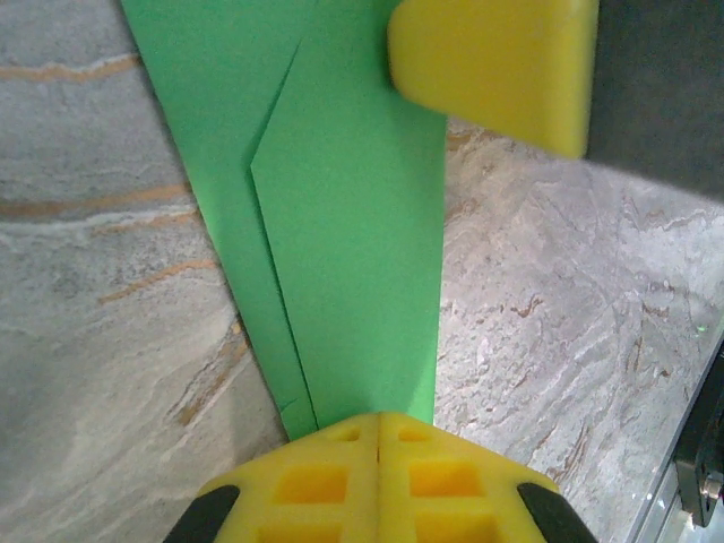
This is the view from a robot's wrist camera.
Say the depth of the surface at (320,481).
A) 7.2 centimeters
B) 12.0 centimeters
A
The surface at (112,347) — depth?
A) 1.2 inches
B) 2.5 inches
B
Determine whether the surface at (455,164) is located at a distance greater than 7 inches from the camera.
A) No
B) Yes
A
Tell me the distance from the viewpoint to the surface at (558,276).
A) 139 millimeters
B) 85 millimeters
A
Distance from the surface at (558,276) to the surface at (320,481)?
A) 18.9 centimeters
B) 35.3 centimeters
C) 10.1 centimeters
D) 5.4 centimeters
C
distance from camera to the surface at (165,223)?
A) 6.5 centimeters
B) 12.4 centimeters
A
